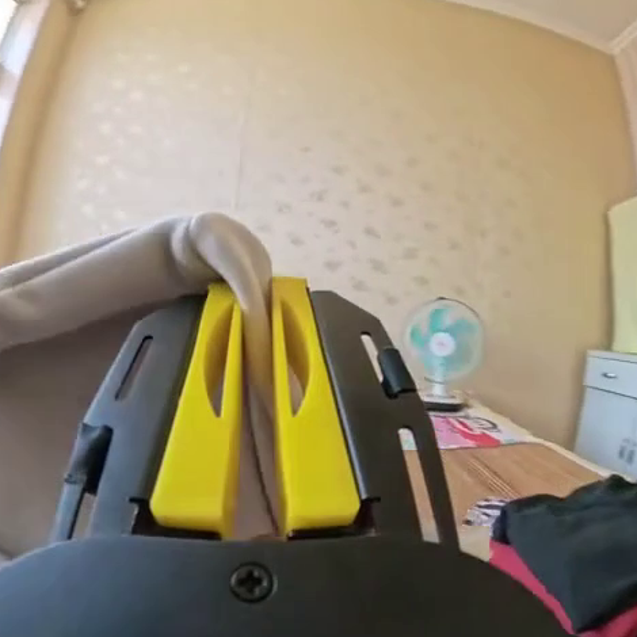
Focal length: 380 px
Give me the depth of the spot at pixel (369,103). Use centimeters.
The depth is 220 centimetres.
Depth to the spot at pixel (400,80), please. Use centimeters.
Somewhere near 220 centimetres.
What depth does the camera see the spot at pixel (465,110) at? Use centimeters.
About 223 centimetres.
